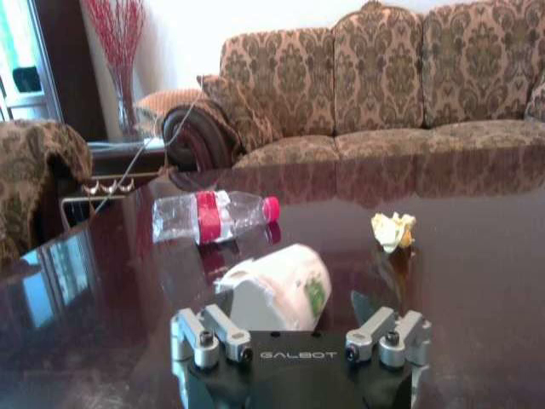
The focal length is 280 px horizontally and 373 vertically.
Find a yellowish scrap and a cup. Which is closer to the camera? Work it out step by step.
Yellowish scrap: at (392, 229), depth ≈ 33.9 cm
Cup: at (278, 285), depth ≈ 19.2 cm
Compare the depths: 19.2 < 33.9
Closer: cup
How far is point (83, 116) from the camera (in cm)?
214.8
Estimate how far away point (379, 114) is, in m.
1.653
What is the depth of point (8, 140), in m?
0.866
